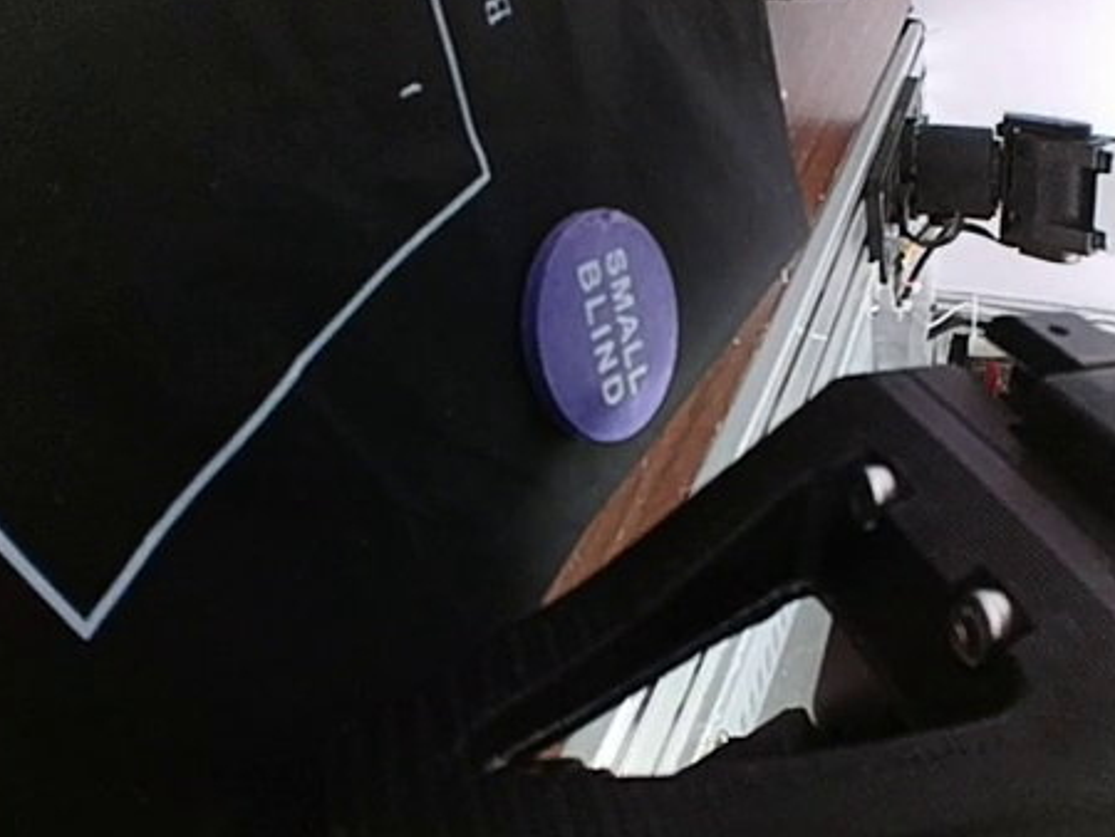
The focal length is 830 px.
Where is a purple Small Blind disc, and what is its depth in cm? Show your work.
Pixel: (600, 325)
Opposite edges: (600, 211), (600, 442)
Span in the image = 442 − 211 = 231 px
Actual span ≈ 4.6 cm
Depth = focal length × actual span / span in the image = 830 × 4.6 / 231 = 16.5 cm
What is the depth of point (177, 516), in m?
0.088
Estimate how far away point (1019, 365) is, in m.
0.100
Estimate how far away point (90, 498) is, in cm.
7.7
